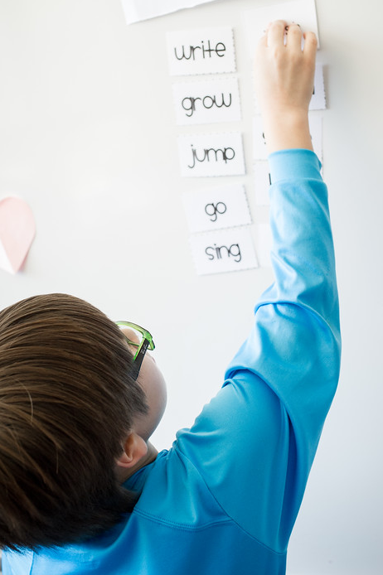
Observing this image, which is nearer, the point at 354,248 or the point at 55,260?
the point at 354,248

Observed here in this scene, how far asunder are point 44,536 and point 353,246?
451mm

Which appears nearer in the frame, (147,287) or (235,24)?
(235,24)

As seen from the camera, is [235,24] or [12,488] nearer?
[12,488]

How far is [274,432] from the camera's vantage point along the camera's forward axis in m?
0.56

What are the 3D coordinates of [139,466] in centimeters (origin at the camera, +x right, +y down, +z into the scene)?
(-5, 18, 60)

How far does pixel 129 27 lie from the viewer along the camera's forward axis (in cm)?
72

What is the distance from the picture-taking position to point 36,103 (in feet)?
2.64

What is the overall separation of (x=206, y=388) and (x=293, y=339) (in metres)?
0.32

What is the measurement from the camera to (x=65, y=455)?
0.49 m

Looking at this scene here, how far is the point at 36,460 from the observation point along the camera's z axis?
48 centimetres

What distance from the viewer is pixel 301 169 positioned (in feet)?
1.95

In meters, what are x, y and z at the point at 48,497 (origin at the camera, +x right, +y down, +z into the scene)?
(-0.11, 0.17, 0.49)

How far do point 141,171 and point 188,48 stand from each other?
0.54 feet

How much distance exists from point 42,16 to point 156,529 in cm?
62

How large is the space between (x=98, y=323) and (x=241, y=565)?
0.25m

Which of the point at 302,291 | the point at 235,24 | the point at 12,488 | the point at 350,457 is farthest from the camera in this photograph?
the point at 350,457

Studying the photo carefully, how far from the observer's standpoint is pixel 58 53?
77cm

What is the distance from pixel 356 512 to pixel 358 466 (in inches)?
2.9

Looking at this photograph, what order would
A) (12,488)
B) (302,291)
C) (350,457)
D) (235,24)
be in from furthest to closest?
(350,457)
(235,24)
(302,291)
(12,488)

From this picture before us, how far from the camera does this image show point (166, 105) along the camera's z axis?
29.0 inches

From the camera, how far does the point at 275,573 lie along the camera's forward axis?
1.89 ft

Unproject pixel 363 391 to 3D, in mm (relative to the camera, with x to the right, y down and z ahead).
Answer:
(220, 133, 766)
